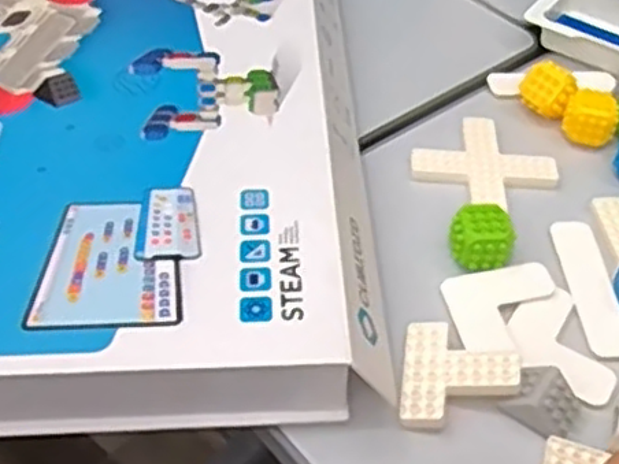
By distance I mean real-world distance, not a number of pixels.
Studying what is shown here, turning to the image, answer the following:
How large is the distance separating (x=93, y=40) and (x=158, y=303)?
253 mm

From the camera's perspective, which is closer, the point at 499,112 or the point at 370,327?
the point at 370,327

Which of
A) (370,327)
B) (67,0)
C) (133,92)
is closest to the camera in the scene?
(370,327)

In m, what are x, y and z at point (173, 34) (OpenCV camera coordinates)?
(-0.097, -0.142, 0.590)

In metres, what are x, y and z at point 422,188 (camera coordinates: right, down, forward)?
(0.079, -0.031, 0.570)

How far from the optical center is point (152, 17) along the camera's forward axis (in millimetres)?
604

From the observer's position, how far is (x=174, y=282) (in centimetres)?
43.2

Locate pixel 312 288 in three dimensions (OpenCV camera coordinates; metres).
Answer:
(0.002, 0.029, 0.432)

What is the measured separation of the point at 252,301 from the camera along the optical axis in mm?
424

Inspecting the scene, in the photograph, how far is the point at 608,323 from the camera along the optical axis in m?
0.49

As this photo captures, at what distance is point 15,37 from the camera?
58.2cm

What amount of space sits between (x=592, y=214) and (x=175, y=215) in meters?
0.28

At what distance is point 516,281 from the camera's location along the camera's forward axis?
50.5 centimetres

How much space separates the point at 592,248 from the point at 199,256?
25.8 centimetres

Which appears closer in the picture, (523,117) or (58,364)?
(58,364)

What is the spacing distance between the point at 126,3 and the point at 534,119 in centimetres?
32.5

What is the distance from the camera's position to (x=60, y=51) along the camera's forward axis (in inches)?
22.64

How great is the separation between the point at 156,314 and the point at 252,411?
2.90 inches

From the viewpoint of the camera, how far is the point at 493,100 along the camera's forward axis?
648mm

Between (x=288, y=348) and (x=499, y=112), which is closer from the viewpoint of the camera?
(x=288, y=348)

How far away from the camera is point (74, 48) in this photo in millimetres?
581

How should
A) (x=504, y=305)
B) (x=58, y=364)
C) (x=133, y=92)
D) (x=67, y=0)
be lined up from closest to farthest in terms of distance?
(x=58, y=364)
(x=504, y=305)
(x=133, y=92)
(x=67, y=0)

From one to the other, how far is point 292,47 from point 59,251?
0.754ft
